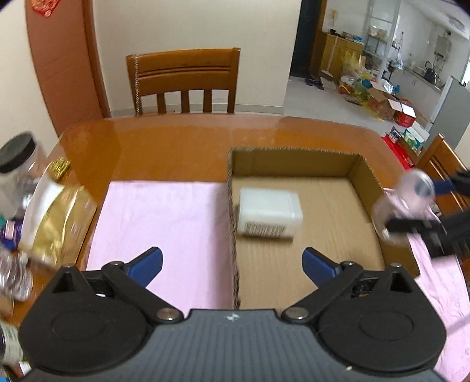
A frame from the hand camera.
To put the open cardboard box near (367,176) at the image centre by turning the camera, should the camera turn left or right? Return JSON.
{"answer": "right"}
If one sentence says the pink cloth near (164,217) is not left of centre and another says the pink cloth near (164,217) is not right of centre, which sentence is correct, the first or the second? Return JSON.
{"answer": "the second"}
